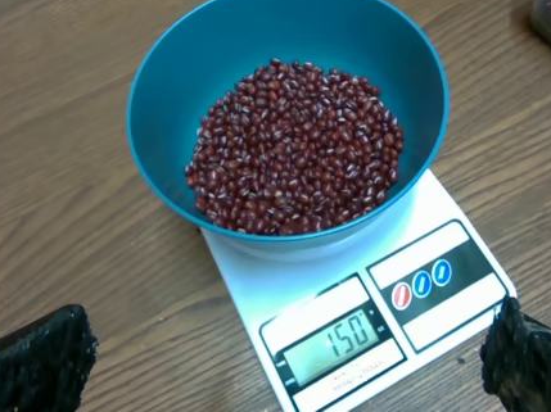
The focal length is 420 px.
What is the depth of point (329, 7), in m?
0.26
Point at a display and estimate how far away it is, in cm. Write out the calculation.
Position in the image: (344, 336)
Edge pixels: (291, 369), (370, 324)
Apparent size = √((370 − 291)² + (369 − 324)²) = 91 px
Real size ≈ 5.2 cm
Distance from the camera = focal length × real size / apparent size = 420 × 5.2 / 91 = 24.0 cm
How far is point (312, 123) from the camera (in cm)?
27.1
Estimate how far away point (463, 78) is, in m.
0.34
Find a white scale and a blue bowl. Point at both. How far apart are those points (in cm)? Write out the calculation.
White scale: pixel (356, 313), depth ≈ 24.5 cm
Blue bowl: pixel (314, 21), depth ≈ 26.9 cm
Offset across the image ≈ 18.3 cm
Depth offset = 26.9 − 24.5 = 2.4 cm
Total distance = √(offset across the image² + depth offset²) = √(18.3² + 2.4²) = 18.5 cm
